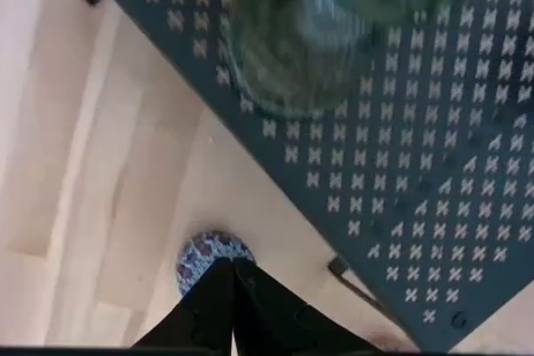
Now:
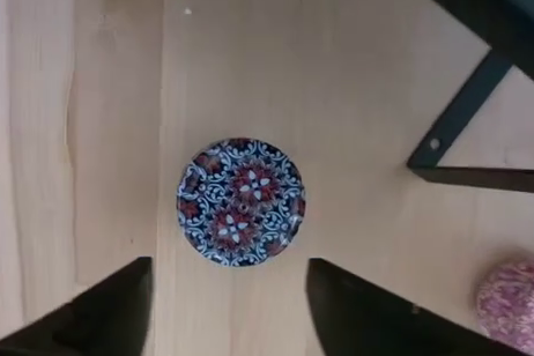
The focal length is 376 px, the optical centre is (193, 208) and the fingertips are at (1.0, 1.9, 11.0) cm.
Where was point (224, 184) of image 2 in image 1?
[210, 262]
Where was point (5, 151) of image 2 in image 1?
[68, 200]
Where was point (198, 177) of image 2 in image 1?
[195, 255]
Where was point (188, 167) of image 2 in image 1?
[190, 246]
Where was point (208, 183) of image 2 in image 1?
[200, 260]
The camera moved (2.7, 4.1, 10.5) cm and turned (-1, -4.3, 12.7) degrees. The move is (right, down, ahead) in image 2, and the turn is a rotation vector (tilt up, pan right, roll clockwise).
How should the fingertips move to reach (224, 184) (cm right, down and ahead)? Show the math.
In image 1: (210, 262)
Lens distortion: small
With the camera's turn undone = (210, 262) rotated by (1, 4.3, -12.7) degrees = (249, 248)
Disparity in y = 248 - 184 = 64 px
Pixels from centre = 248 - 208 = 40 px
Depth = (focal length * move down - pixels from centre * move ahead) / disparity = (376 * 4.1 - 40 * 10.5) / 64 = (1541.6 - 420) / 64 = 1121.6 / 64 = 17.5 cm
Right of the camera = (x - centre x) * depth / focal length = (224 - 193) * 17.5 / 376 = 1.4 cm
Down from the camera = (y - centre y) * depth / focal length = (184 - 208) * 17.5 / 376 = -1.1 cm
From the fingertips = (right, down, depth) - fingertips = (1.4, -1.1, 17.5) - (1.0, 1.9, 11.0) = (0.4, -3.0, 6.5) cm
Is that point where the fingertips would close? no
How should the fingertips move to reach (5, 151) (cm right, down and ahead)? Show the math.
In image 1: (68, 200)
Lens distortion: small
With the camera's turn undone = (68, 200) rotated by (1, 4.3, -12.7) degrees = (99, 218)
Disparity in x = 99 - 5 = 94 px
Pixels from centre = 99 - 193 = -94 px
Depth = (focal length * move right - pixels from centre * move ahead) / disparity = (376 * 2.7 - (-94) * 10.5) / 94 = (1015.2 - (-987)) / 94 = 2002.2 / 94 = 21.3 cm
Right of the camera ~ -10.8 cm
Down from the camera ~ -3.3 cm
From the fingertips = (right, down, depth) - fingertips = (-10.8, -3.3, 21.3) - (1.0, 1.9, 11.0) = (-11.8, -5.2, 10.3) cm
Is that point where the fingertips would close? no
